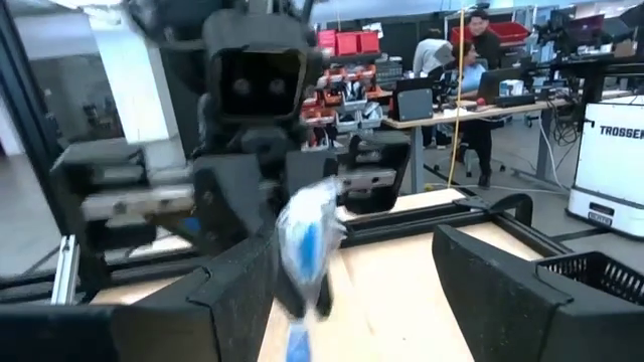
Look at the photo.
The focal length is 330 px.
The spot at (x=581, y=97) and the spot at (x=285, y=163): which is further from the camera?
spot at (x=581, y=97)

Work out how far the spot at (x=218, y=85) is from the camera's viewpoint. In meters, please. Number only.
0.16

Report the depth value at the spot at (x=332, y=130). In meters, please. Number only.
2.19

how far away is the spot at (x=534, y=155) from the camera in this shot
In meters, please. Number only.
3.23

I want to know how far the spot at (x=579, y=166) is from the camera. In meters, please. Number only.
2.16

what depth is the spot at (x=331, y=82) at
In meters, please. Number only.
2.12

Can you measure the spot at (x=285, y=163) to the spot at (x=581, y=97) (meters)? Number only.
2.64

